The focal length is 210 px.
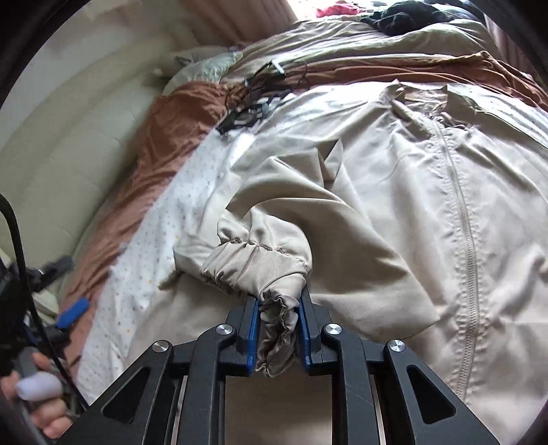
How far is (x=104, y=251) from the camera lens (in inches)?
16.65

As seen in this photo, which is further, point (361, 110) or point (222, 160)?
point (222, 160)

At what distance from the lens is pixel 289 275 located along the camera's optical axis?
10.8 centimetres

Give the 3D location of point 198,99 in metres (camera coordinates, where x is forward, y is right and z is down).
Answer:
(0.567, -0.264, -0.457)

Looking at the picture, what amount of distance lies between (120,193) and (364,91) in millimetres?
815

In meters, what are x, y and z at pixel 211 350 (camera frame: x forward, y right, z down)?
(0.064, -0.023, 0.041)

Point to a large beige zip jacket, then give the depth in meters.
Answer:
(428, 212), 0.177 meters

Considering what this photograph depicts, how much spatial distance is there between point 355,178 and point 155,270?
31.1 centimetres

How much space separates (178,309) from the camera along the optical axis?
214 mm

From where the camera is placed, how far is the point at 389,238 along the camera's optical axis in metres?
0.183

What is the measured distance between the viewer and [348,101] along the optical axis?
35.7cm

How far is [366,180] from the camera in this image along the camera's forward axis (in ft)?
0.763

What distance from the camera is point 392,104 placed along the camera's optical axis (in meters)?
0.266

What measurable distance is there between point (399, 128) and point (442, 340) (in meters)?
0.288

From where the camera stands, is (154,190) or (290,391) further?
(154,190)

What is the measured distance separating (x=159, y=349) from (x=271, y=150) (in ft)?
1.034

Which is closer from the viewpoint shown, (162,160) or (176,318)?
(176,318)

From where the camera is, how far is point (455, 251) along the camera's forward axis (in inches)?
5.69
